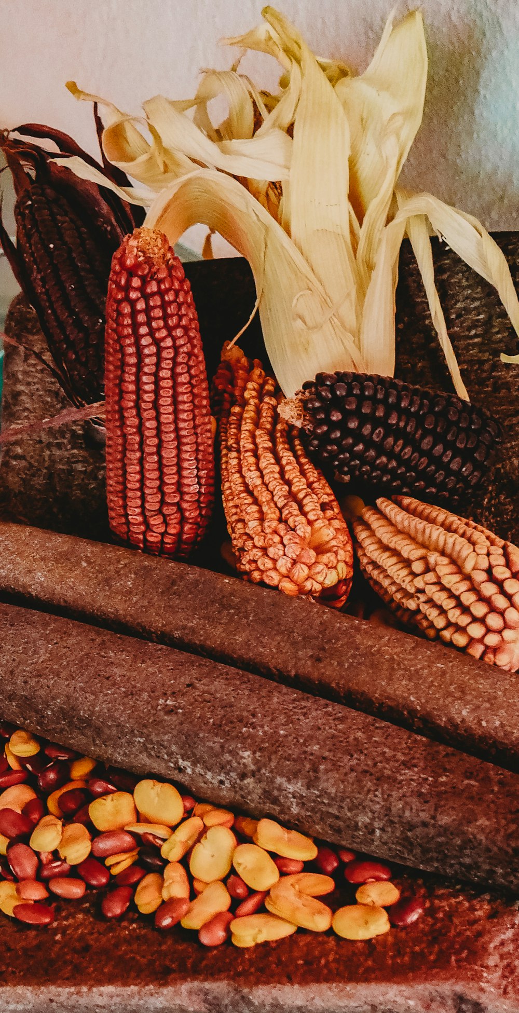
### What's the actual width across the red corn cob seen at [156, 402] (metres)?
0.052 metres

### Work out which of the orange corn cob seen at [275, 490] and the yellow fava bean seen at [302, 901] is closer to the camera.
Pretty sure it's the yellow fava bean.

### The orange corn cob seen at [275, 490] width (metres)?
Around 0.051 metres across.

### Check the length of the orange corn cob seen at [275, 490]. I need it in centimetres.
Around 14.3 centimetres, longest side.

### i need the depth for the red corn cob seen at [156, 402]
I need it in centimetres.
The camera is 47.5 centimetres from the red corn cob seen at [156, 402].

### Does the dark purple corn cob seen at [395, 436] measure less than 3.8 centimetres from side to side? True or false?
False.

